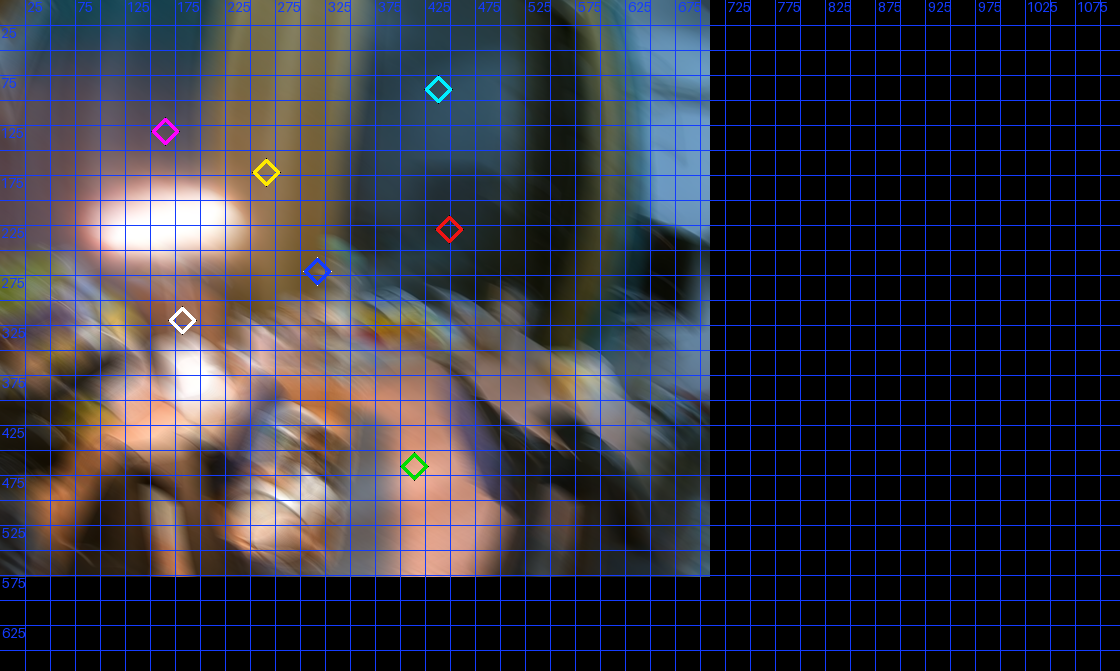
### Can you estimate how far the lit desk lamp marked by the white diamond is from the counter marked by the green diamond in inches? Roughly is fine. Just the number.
16

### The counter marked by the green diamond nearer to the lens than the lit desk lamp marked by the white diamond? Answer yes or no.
yes

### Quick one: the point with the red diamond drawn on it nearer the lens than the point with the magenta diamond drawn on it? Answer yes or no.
no

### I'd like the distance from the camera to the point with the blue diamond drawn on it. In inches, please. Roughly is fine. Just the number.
24

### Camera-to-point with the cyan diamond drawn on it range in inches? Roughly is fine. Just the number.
30

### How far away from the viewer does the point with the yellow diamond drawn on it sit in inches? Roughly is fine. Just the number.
20

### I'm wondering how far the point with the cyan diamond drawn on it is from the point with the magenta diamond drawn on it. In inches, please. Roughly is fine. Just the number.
30

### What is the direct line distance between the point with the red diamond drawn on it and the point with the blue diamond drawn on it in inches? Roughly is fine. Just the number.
19

